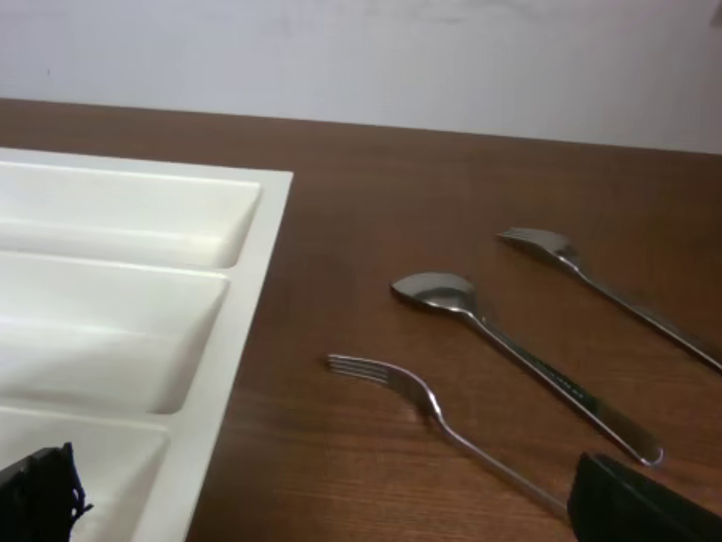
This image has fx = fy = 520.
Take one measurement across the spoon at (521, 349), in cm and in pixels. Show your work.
True span ≈ 17.8 cm
Endpoints: (412, 275), (659, 443)
Apparent span = √((659 − 412)² + (443 − 275)²) = 299 px
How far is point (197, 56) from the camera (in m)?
0.559
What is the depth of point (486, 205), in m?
0.465
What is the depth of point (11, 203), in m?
0.392
